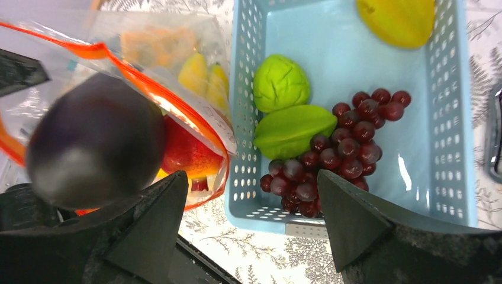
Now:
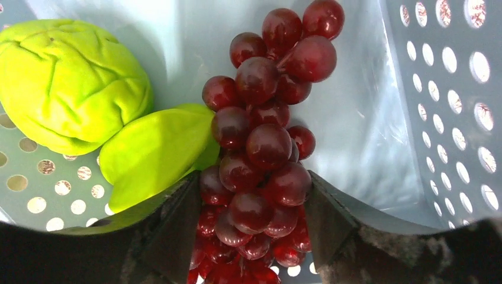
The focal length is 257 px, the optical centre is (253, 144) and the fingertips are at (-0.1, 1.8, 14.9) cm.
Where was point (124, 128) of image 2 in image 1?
[293, 106]
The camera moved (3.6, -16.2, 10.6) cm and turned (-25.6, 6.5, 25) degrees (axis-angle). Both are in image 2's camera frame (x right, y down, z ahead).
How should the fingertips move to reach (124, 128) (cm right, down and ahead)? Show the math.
Match in image 1: (293, 106)
Lens distortion: small
Without the rotation = (293, 106) rotated by (25.6, -6.5, -25) degrees = (217, -35)
Parallax in y = -35 − 128 = -163 px
Pixels from centre = -35 − 144 = -179 px
Depth = (focal length × move down − pixels from centre × move ahead) ÷ parallax = (257 × (-16.2) − (-179) × 10.6) ÷ (-163) = (-4163.4 − (-1897.4)) ÷ (-163) = -2266 ÷ (-163) = 13.9 cm
Right of the camera = (x − centre x) × depth ÷ focal length = (124 − 253) × 13.9 ÷ 257 = -7.0 cm
Down from the camera = (y − centre y) × depth ÷ focal length = (128 − 144) × 13.9 ÷ 257 = -0.9 cm
Offset = (right, down, depth) − fingertips = (-7.0, -0.9, 13.9) − (-0.1, 1.8, 14.9) = (-6.9, -2.7, -1.0) cm
If I closed now, would that point be between the fingertips? no
